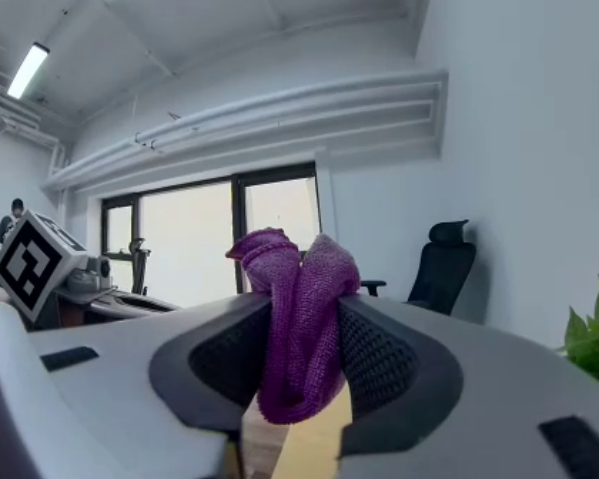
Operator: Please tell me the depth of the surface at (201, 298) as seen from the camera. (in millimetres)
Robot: 2394 millimetres
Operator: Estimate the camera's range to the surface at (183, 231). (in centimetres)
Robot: 245.0 centimetres
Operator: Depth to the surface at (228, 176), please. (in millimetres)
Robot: 2216 millimetres
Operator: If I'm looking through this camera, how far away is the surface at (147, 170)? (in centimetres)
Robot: 225.2 centimetres
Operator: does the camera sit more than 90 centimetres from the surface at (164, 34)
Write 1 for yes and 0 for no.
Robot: 1
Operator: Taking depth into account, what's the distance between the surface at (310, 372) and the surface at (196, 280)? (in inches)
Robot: 103.8 inches
